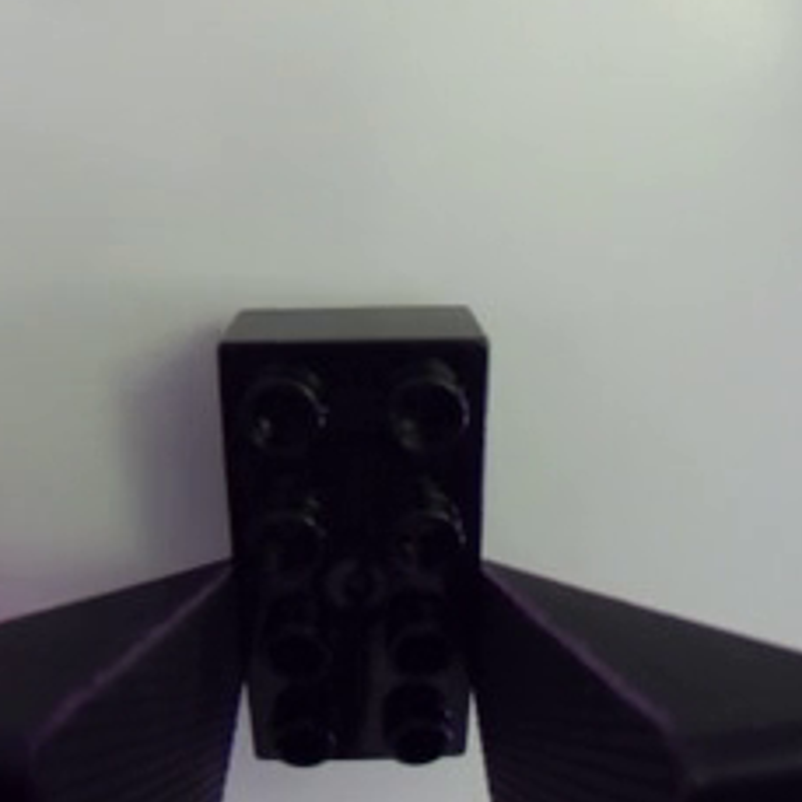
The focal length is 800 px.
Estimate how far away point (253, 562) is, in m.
0.101
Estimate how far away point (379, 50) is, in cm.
10.7
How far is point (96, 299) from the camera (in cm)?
11.3
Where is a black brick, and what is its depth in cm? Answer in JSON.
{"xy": [358, 481], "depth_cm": 9.9}
